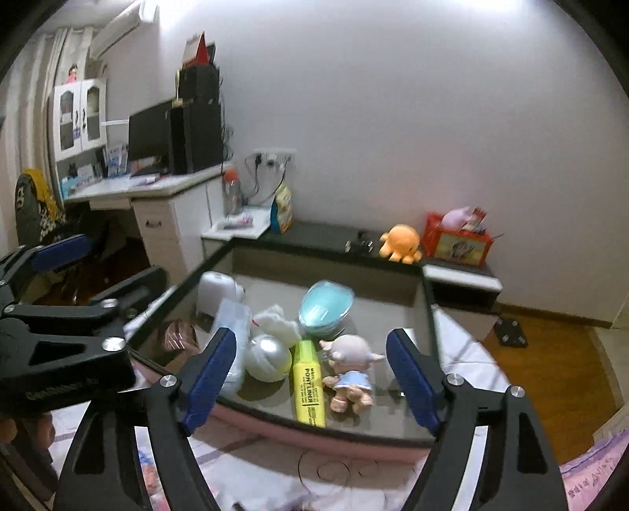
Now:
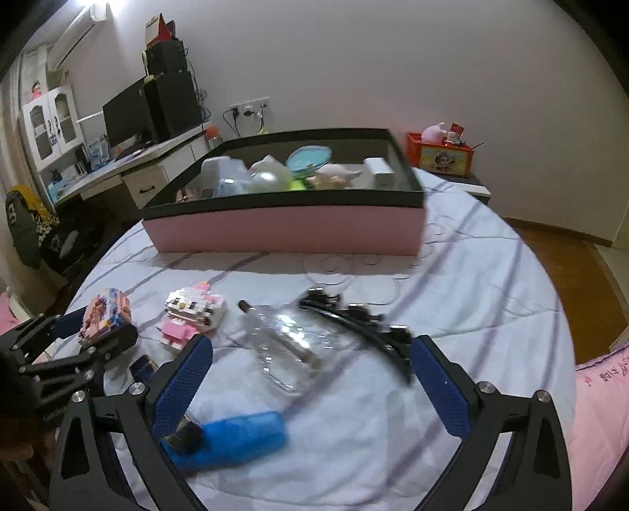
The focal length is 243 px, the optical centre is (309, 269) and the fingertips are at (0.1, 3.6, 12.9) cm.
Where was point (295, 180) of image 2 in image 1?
[306, 340]
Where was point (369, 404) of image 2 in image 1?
out of view
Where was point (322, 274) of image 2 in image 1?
[316, 482]
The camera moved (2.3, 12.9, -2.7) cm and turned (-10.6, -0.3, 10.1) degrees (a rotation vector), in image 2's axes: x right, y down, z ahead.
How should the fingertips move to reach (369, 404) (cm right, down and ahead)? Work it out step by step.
Match in image 1: out of view, so can't triangulate
Depth ≈ 11.3 cm
Right of the camera ≈ 3.2 cm
Down from the camera ≈ 7.2 cm
Offset = (right, down, depth) - fingertips = (3.2, 7.2, 11.3) - (0.1, 3.6, 12.9) = (3.1, 3.6, -1.6) cm
Between the fingers? no
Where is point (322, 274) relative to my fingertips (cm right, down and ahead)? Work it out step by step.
Match in image 1: (316, 482)
Lens distortion: too large to triangulate
Depth ≈ 18.7 cm
Right of the camera = (x - centre x) * depth / focal length = (322 - 309) * 18.7 / 243 = 1.0 cm
Down from the camera = (y - centre y) * depth / focal length = (274 - 269) * 18.7 / 243 = 0.4 cm
Offset = (right, down, depth) - fingertips = (1.0, 0.4, 18.7) - (0.1, 3.6, 12.9) = (0.9, -3.2, 5.8) cm
Between the fingers? no
